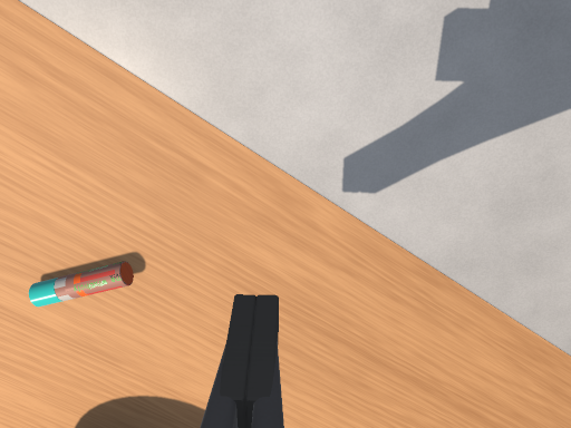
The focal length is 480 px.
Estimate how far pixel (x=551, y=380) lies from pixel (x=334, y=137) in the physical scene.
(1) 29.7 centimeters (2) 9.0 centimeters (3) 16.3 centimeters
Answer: 3
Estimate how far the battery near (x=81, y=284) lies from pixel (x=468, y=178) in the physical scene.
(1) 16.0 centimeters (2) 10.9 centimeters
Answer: 1
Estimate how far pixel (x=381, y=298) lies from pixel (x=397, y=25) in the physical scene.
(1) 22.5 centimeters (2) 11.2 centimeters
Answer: 2
